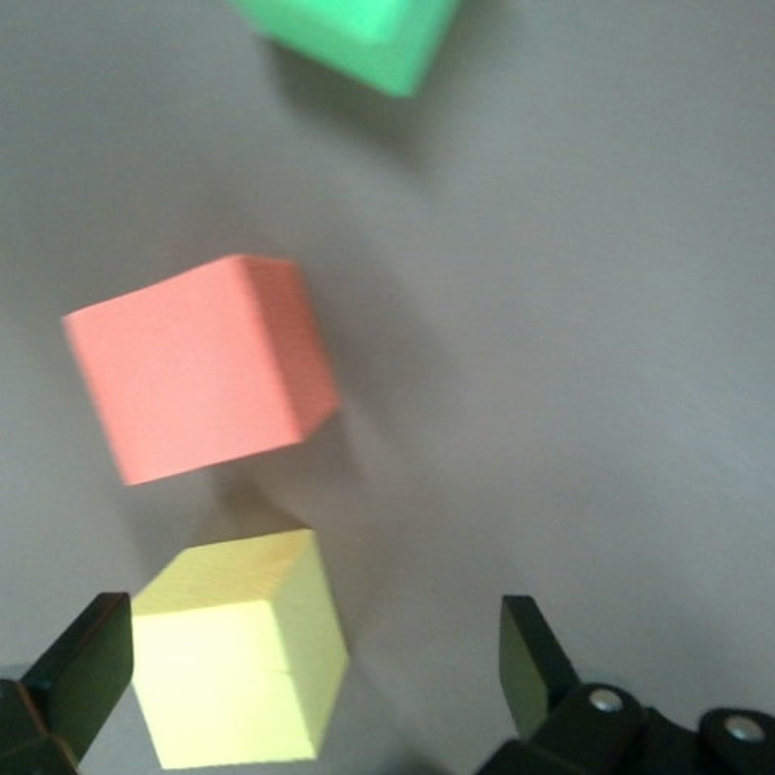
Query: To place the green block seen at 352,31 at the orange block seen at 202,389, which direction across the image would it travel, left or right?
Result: left
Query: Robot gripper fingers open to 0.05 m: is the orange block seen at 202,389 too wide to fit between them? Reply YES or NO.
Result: YES.
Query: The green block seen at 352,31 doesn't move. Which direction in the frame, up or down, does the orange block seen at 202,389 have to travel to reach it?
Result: up
